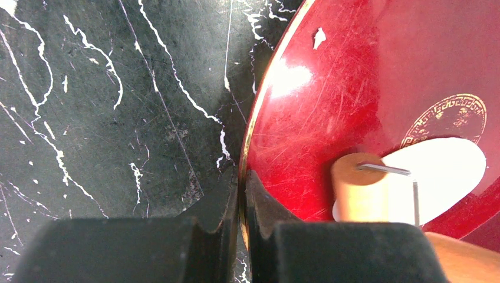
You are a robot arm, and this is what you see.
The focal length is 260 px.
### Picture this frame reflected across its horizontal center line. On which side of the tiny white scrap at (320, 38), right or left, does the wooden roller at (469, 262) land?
right

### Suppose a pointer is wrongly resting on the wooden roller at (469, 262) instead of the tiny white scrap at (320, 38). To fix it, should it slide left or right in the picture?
left

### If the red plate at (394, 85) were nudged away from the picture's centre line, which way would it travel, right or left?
right

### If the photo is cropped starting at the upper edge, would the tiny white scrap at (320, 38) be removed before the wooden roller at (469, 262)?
yes

